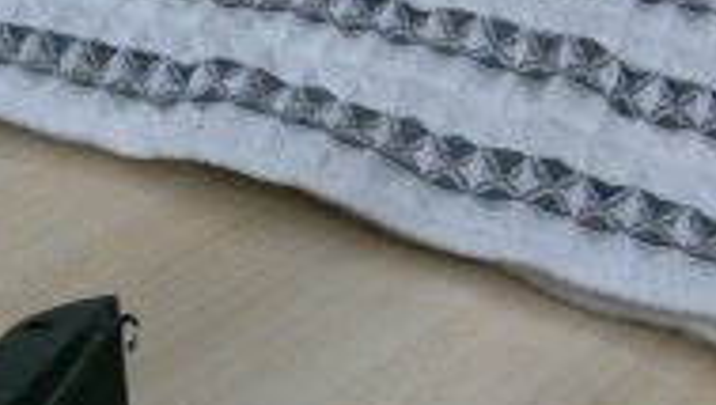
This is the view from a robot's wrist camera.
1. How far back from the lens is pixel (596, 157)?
173 millimeters
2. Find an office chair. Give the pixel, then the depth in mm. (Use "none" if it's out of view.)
none
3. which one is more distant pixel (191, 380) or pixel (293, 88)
pixel (293, 88)
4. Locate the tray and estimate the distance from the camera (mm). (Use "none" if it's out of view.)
none
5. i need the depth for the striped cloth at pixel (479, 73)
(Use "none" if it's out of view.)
188 millimeters
